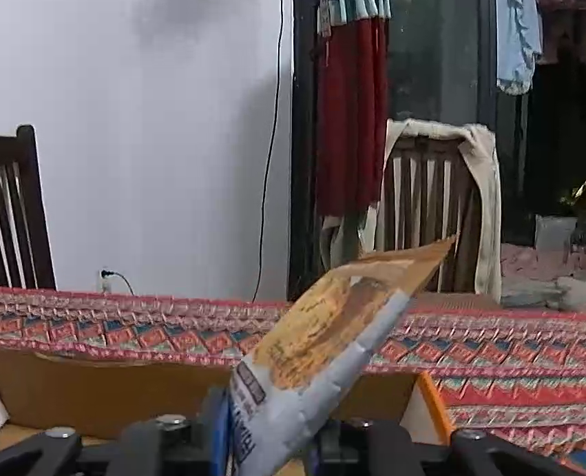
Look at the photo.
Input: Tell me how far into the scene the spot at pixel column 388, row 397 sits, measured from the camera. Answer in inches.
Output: 12.5 in
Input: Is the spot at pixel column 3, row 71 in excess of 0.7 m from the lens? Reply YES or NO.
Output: YES
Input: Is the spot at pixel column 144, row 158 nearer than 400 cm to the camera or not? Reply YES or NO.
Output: YES
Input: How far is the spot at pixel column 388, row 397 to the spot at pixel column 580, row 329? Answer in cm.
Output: 37.7 cm
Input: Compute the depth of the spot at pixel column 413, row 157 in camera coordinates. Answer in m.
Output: 1.534 m
